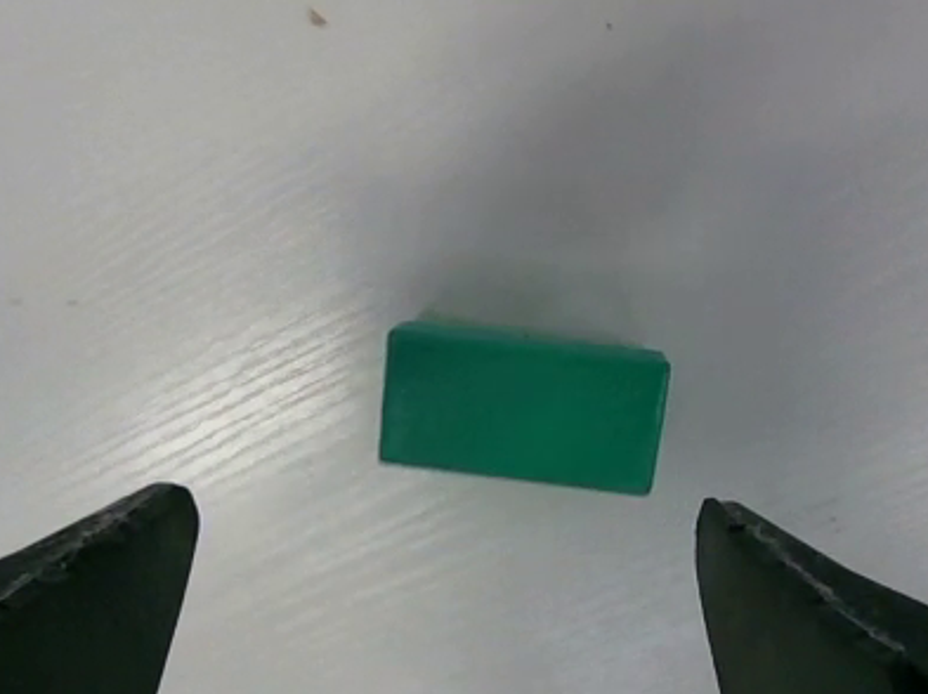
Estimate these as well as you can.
Question: How much left-right adjustment before the fingers are lined up with the green block? Report lengths in meters.
Answer: 0.006 metres to the right

Question: Forward distance along the approach axis, fingertips to the green block? Report lengths in meters.
Answer: about 0.043 metres

